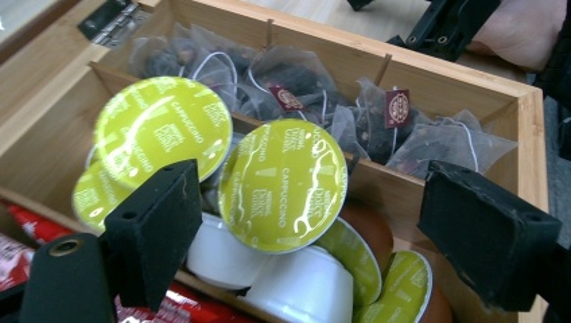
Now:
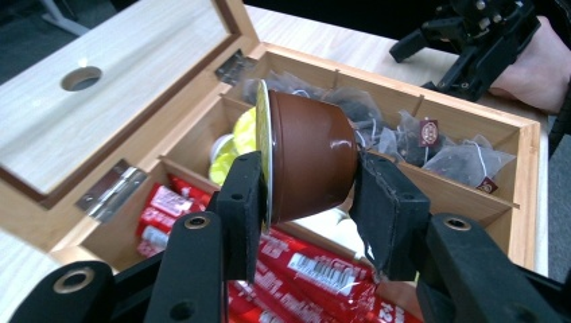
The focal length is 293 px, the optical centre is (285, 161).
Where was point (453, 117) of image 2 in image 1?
[429, 85]
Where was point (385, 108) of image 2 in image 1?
[339, 74]
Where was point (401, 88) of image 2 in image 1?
[360, 45]
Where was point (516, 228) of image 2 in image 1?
hidden
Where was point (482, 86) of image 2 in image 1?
[463, 41]
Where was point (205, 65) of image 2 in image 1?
[58, 15]
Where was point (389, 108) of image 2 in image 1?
[344, 73]
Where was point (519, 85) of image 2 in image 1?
[502, 37]
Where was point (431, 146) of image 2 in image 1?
[401, 125]
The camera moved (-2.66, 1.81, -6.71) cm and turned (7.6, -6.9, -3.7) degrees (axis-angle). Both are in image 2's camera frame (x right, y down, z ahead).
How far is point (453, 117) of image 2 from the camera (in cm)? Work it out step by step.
Match in image 1: (429, 85)
Lens distortion: small
Without the rotation = (429, 85) rotated by (-7.6, 6.9, 3.7) degrees = (475, 132)
Parallax in x = 475 - 453 = 22 px
Pixels from centre = 475 - 285 = 190 px
Depth = (focal length * move right - pixels from centre * move ahead) / parallax = (293 * (-2.66) - 190 * (-6.71)) / 22 = (-779.38 - (-1274.9)) / 22 = 495.52 / 22 = 22.5 cm
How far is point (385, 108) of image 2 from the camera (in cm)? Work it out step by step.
Match in image 1: (339, 74)
Lens distortion: small
Without the rotation = (339, 74) rotated by (-7.6, 6.9, 3.7) degrees = (379, 118)
Parallax in y = 118 - 108 = 10 px
Pixels from centre = 118 - 161 = -43 px
Depth = (focal length * move down - pixels from centre * move ahead) / parallax = (293 * 1.81 - (-43) * (-6.71)) / 10 = (530.33 - 288.53) / 10 = 241.8 / 10 = 24.2 cm
